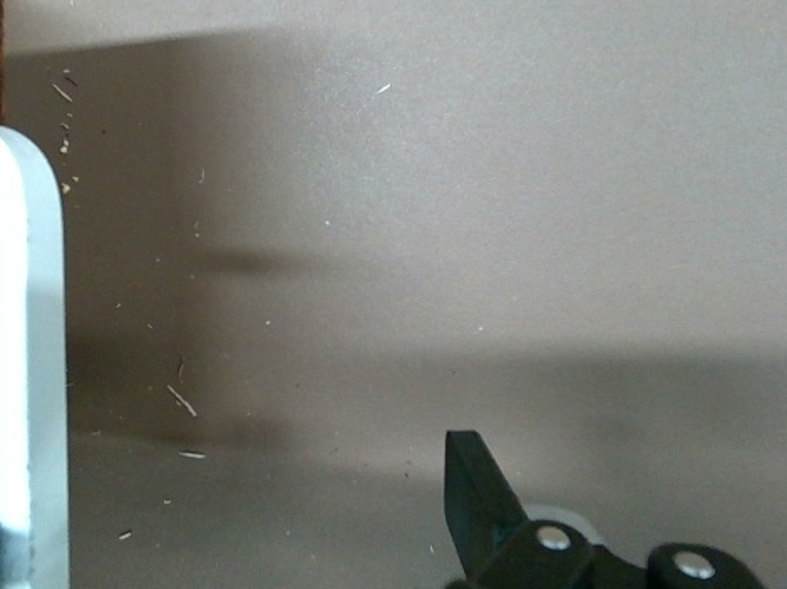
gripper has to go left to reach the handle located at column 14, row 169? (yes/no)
Yes.
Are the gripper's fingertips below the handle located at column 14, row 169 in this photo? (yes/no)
Yes.
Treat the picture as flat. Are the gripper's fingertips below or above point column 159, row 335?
Below.
